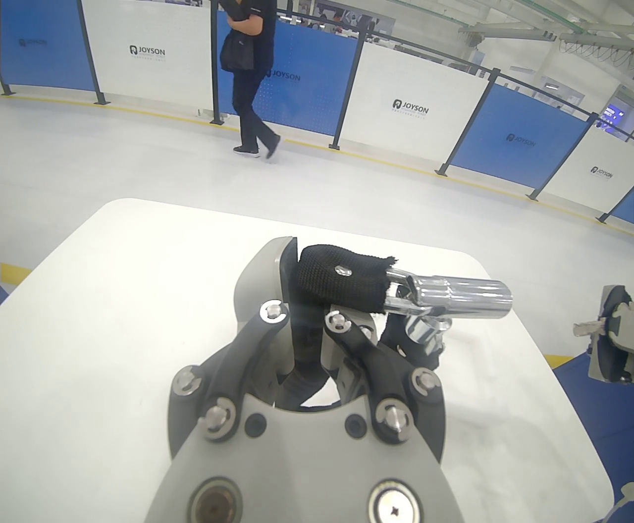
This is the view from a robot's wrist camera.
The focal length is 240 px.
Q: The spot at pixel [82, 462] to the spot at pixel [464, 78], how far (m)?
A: Around 3.696 metres.
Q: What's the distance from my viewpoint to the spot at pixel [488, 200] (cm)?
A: 285.5 centimetres.
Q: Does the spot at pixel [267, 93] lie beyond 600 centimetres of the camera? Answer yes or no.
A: no
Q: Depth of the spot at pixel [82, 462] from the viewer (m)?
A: Approximately 0.230 metres.
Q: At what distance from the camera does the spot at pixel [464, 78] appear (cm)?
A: Approximately 243.4 centimetres.
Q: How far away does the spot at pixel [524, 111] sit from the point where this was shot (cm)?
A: Approximately 252.6 centimetres.
